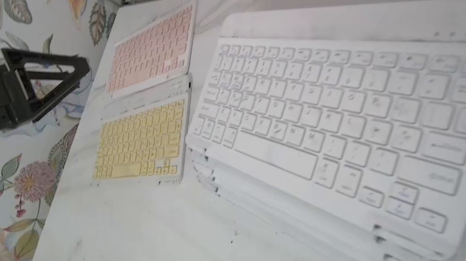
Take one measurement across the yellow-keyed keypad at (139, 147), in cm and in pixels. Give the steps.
True size ≈ 10.3 cm
Opposite edges: (137, 113), (141, 176)
Apparent size = √((141 - 137)² + (176 - 113)²) = 63 px
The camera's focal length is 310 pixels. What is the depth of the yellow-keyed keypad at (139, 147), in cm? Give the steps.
Depth = focal length × true size / apparent size = 310 × 10.3 / 63 = 50.7 cm
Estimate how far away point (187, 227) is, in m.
0.37
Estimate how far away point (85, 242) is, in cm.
52.6
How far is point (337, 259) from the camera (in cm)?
23.9
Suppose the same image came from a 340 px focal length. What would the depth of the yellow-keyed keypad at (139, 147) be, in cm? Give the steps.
Depth = focal length × true size / apparent size = 340 × 10.3 / 63 = 55.6 cm
